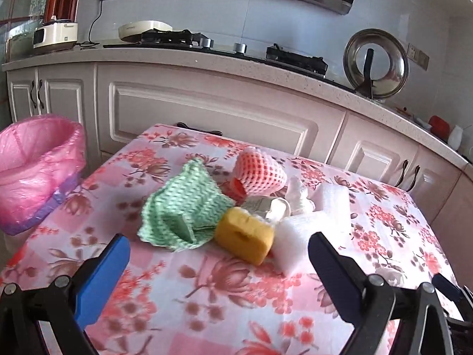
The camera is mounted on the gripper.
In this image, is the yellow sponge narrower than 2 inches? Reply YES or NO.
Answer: NO
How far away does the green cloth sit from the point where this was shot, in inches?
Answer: It's 9 inches away.
